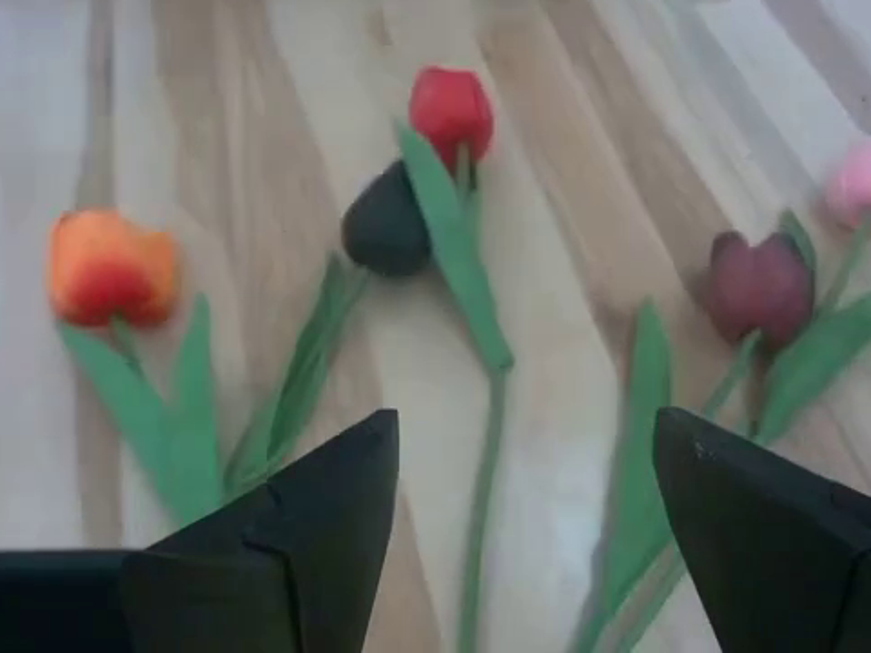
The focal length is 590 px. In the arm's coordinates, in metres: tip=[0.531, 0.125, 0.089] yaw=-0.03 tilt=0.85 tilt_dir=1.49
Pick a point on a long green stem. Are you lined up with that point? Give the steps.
Long green stem: at (492, 447)
Going straight down, the gripper lands at: (484, 520)
Error right in the image ≈ 0.002 m
Error up in the image ≈ 0.025 m
Image right, in the arm's axes = (cos(yaw), sin(yaw)) = (cos(-0.03), sin(-0.03)) = (1.000, -0.030)
Image up, in the arm's axes = (-sin(yaw), cos(yaw)) = (0.030, 1.000)
Move = error right * image right + error up * image up = 0.002 * (1.000, -0.030) + 0.025 * (0.030, 1.000) = (0.003, 0.025) m
New position = tip + move = (0.531, 0.125) + (0.003, 0.025) = (0.534, 0.150) m
Length of the move = sqrt(0.003^2 + 0.025^2) = 0.025 m
Lined up (within 0.02 m)? 0.025 >= 0.02, so no
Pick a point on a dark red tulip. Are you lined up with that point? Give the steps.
Dark red tulip: at (757, 291)
Going straight down, the gripper lands at: (484, 520)
Error right in the image ≈ 0.098 m
Error up in the image ≈ 0.077 m
Image right, in the arm's axes = (cos(yaw), sin(yaw)) = (cos(-0.03), sin(-0.03)) = (1.000, -0.030)
Image up, in the arm's axes = (-sin(yaw), cos(yaw)) = (0.030, 1.000)
Move = error right * image right + error up * image up = 0.098 * (1.000, -0.030) + 0.077 * (0.030, 1.000) = (0.100, 0.074) m
New position = tip + move = (0.531, 0.125) + (0.100, 0.074) = (0.631, 0.199) m
Length of the move = sqrt(0.100^2 + 0.074^2) = 0.124 m
Lined up (within 0.02 m)? 0.124 >= 0.02, so no
